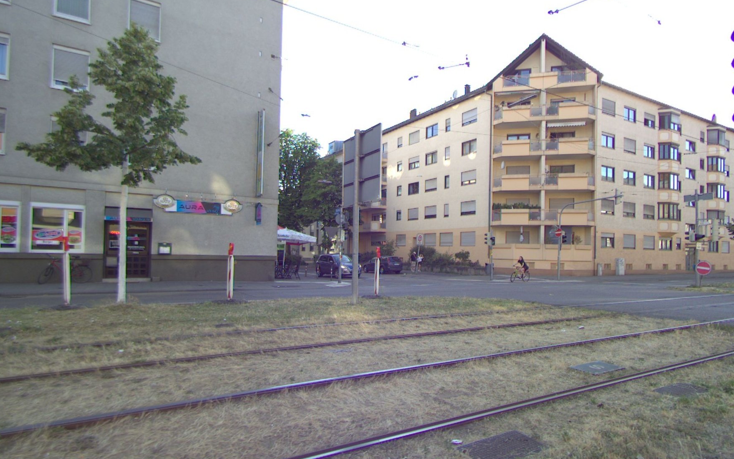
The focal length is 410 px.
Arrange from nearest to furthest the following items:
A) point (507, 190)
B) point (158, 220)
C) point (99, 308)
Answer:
point (99, 308), point (158, 220), point (507, 190)

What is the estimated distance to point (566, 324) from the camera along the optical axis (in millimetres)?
8098

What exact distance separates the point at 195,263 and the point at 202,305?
11162mm

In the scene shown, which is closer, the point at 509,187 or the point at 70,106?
the point at 70,106

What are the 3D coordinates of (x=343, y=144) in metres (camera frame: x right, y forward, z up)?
(-0.66, 11.58, 2.29)

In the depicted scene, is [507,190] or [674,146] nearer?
[507,190]

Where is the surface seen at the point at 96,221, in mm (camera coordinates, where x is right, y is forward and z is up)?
(-11021, 16957, 318)

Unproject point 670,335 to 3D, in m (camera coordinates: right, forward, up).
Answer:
(5.25, 6.98, -1.77)

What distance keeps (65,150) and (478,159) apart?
3421 centimetres

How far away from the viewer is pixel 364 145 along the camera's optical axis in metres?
10.5

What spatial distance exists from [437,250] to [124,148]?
97.3ft

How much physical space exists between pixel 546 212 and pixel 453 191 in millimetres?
9530

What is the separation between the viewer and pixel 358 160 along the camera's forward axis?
421 inches

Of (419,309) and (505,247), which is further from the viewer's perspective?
(505,247)

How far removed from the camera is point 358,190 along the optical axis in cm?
1066

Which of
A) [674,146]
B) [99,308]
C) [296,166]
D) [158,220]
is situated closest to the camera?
[99,308]

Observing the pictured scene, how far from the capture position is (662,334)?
712cm

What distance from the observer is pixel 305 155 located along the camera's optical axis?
57.2m

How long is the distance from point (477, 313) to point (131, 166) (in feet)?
25.2

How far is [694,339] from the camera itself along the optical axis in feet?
22.3

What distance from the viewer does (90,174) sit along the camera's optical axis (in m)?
16.9

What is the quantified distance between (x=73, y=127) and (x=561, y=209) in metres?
33.0

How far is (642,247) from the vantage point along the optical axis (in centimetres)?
3800
